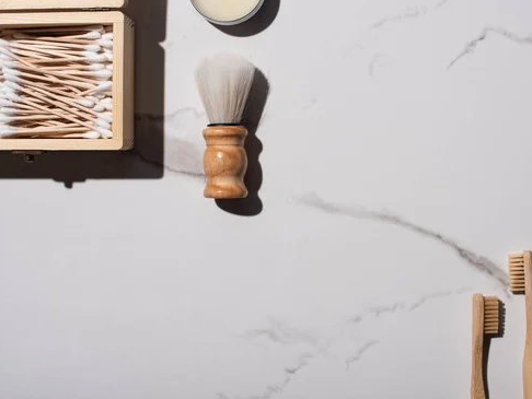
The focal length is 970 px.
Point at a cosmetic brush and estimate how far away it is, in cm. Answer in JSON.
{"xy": [224, 124], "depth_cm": 71.6}
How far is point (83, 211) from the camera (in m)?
0.76
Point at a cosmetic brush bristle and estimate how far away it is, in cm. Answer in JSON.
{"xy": [224, 86], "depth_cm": 71.2}
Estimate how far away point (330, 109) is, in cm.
74.1
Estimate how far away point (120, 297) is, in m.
0.76
